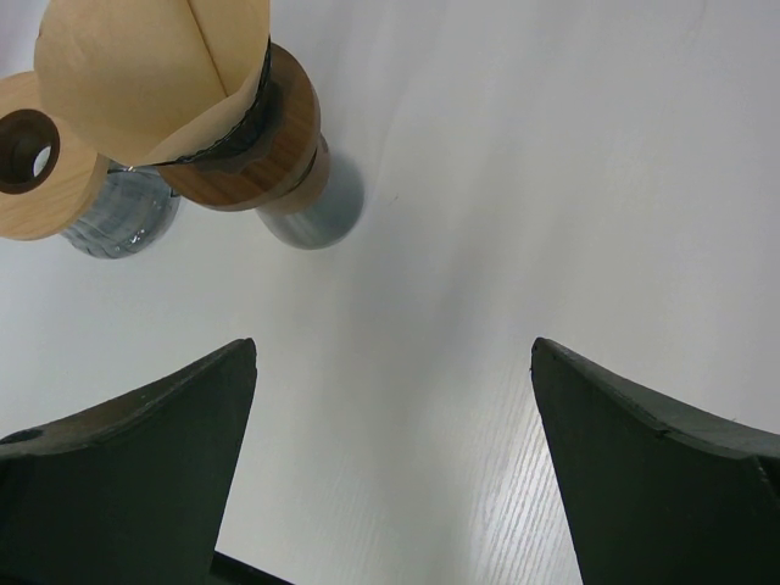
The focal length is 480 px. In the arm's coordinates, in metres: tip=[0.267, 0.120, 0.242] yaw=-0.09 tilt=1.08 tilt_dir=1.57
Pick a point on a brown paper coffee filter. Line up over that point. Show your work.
Brown paper coffee filter: at (150, 78)
Spot straight below the gripper: (443, 368)
Error right in the picture ≈ -0.125 m
Error up in the picture ≈ 0.135 m
Picture right, in the arm's axes = (cos(yaw), sin(yaw)) = (cos(-0.09), sin(-0.09)) = (0.996, -0.090)
Picture up, in the arm's axes = (-sin(yaw), cos(yaw)) = (0.090, 0.996)
Move = error right · picture right + error up · picture up = -0.125 · (0.996, -0.090) + 0.135 · (0.090, 0.996) = (-0.112, 0.146) m
New position = tip + move = (0.267, 0.120) + (-0.112, 0.146) = (0.155, 0.266) m
Distance to move = √((-0.112)² + 0.146²) = 0.184 m
Lined up already (within 0.02 m)? 0.184 ≥ 0.02, so no
